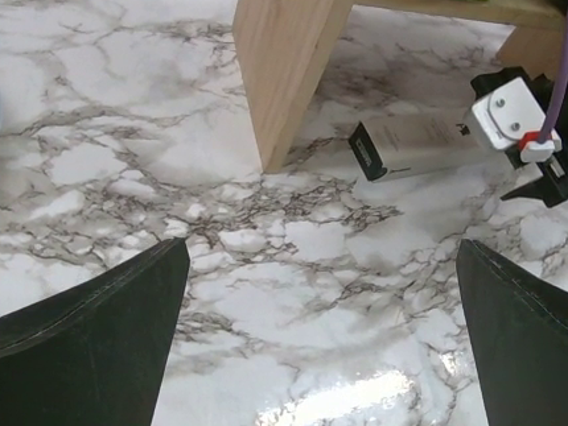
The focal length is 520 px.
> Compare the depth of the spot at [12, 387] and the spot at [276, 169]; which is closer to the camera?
spot at [12, 387]
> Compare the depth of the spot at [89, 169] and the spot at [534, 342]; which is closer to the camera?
spot at [534, 342]
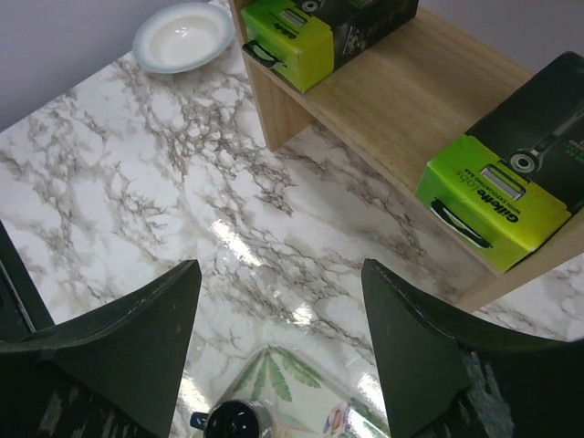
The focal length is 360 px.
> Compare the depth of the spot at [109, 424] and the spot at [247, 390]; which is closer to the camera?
spot at [109, 424]
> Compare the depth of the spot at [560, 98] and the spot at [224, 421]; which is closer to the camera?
spot at [560, 98]
